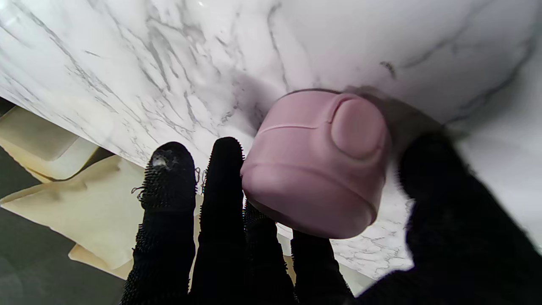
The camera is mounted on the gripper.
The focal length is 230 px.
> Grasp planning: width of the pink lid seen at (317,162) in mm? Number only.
49
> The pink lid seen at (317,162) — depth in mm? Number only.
79
